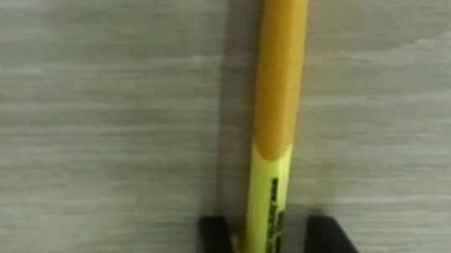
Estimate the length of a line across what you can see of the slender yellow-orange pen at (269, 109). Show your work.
Real size ≈ 1.1 cm
Endpoints: (253, 108), (296, 113)
Apparent size = √((296 − 253)² + (113 − 108)²) = 43 px
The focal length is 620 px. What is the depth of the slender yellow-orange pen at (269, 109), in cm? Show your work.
Distance from the camera = focal length × real size / apparent size = 620 × 1.1 / 43 = 15.9 cm
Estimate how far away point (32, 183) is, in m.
0.163
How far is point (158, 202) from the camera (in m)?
0.165
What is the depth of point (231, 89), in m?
0.155
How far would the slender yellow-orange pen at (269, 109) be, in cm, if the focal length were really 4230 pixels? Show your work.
Distance from the camera = focal length × real size / apparent size = 4230 × 1.1 / 43 = 108.2 cm
